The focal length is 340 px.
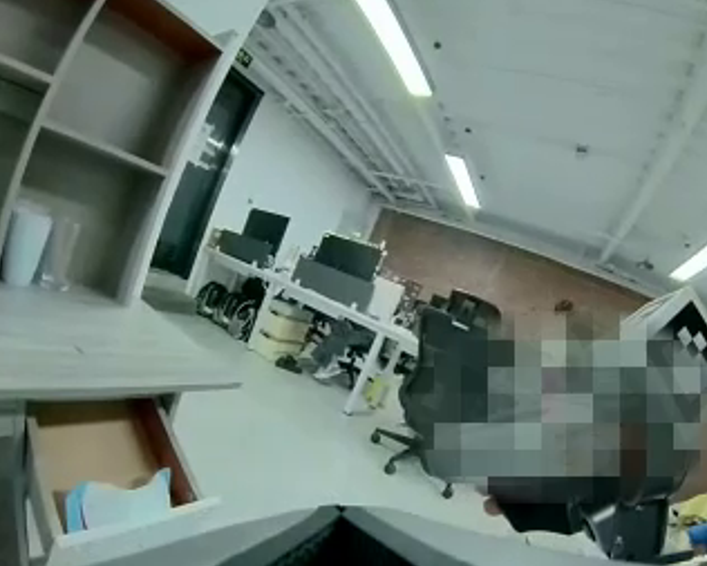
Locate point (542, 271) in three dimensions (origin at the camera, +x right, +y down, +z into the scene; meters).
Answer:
(2.619, -0.215, 4.386)

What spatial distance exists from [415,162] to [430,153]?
0.419m

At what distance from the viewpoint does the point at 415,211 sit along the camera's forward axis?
5405 millimetres

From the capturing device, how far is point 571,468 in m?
0.149

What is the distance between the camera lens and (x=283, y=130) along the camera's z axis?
4.157 metres

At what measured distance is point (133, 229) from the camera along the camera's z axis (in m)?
0.626

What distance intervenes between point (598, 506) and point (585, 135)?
3319mm

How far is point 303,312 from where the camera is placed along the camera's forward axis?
3.345 metres

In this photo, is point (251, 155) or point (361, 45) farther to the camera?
point (251, 155)

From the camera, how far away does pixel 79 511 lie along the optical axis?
0.827 feet

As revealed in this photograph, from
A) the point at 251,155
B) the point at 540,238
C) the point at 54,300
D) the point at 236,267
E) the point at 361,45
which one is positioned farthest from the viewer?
the point at 540,238

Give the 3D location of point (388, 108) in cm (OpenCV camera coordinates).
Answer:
(38.5, -192.8, 357.9)

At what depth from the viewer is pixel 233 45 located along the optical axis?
0.736 m

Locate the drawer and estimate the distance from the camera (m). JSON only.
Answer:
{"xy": [106, 470], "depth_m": 0.335}

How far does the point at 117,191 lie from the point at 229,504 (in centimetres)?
111.6

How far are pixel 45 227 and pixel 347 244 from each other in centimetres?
252.1

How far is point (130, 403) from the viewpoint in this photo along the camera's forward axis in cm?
44.4

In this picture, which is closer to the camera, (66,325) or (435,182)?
(66,325)
